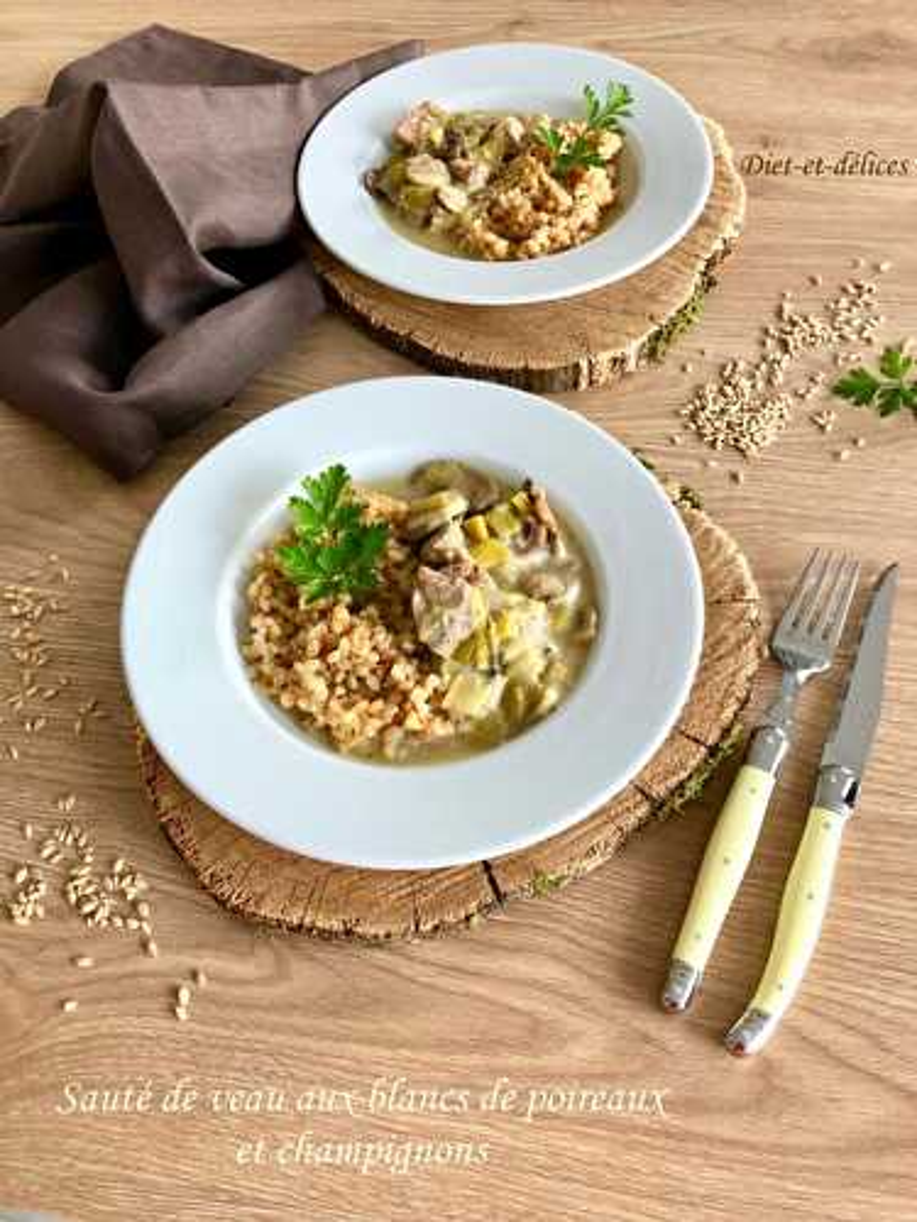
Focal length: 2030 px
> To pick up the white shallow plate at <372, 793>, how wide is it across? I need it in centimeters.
Approx. 24.8 centimeters
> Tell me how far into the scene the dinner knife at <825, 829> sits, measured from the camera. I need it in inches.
Approx. 32.1 inches
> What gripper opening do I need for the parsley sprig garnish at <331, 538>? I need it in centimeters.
Approx. 4.8 centimeters
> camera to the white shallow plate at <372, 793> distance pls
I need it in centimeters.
Approx. 82.7 centimeters
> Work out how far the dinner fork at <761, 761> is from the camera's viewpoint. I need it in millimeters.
Approx. 839 millimeters
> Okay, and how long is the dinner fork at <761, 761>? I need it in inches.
Approx. 7.8 inches
